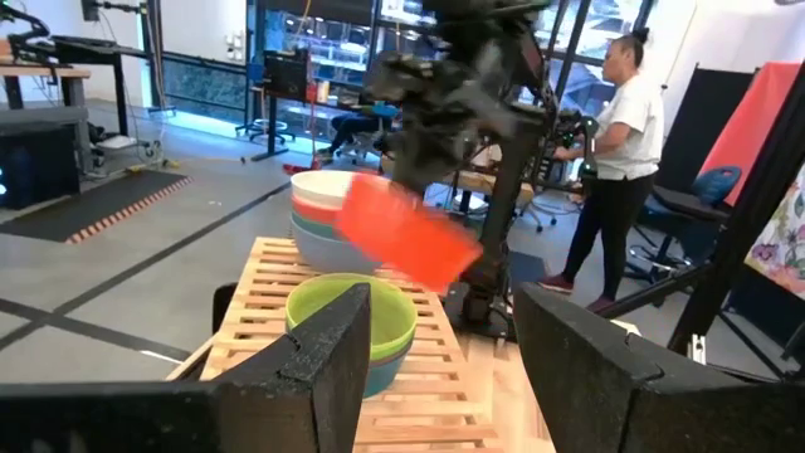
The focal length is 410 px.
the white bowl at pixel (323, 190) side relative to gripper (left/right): Left
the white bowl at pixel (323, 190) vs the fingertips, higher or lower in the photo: Higher
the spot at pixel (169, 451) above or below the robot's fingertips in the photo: Below
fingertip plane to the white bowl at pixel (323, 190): 0.397 m
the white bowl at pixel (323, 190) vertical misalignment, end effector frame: 0.071 m down
